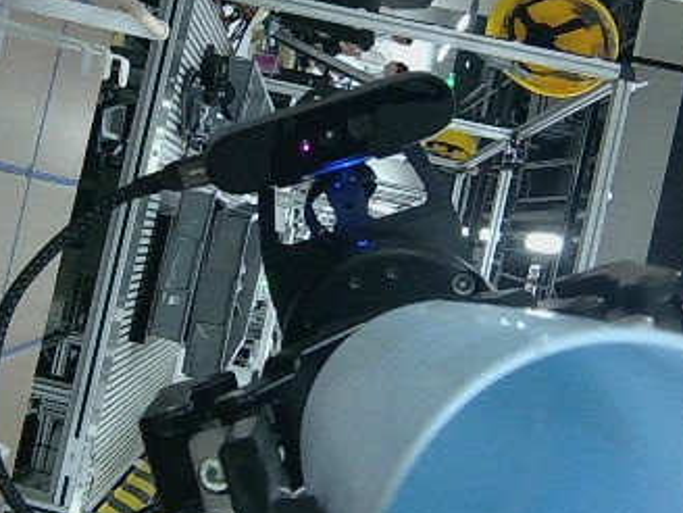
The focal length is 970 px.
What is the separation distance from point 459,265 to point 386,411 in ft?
0.51

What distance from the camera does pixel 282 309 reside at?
314mm

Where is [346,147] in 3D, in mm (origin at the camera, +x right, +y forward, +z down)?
(2, 322, -37)

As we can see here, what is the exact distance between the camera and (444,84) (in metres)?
0.33

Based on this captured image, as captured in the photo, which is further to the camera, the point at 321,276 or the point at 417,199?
the point at 417,199

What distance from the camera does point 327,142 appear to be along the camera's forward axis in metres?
0.32

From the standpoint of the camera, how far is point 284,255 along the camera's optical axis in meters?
0.32

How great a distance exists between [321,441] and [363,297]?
0.12 metres

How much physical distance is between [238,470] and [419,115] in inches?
6.41

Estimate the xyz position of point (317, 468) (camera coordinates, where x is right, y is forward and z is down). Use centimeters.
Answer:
(-0.4, 17.3, 3.7)

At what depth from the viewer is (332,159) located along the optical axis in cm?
32.2

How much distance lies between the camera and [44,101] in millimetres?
1168

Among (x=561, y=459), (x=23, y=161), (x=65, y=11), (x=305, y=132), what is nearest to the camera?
(x=561, y=459)

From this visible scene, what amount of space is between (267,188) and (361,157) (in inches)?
1.30

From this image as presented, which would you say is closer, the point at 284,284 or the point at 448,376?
the point at 448,376

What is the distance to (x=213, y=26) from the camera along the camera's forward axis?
2261mm

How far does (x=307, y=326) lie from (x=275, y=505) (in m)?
0.14

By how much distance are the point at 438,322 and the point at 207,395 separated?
0.10m

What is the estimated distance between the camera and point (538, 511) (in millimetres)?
203

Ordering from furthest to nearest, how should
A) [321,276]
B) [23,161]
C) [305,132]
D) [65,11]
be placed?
[23,161] > [65,11] > [305,132] > [321,276]

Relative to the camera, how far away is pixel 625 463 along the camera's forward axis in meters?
0.18

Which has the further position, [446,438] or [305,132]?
[305,132]

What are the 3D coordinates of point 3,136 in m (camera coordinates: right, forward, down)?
(-0.378, 1.047, -0.133)
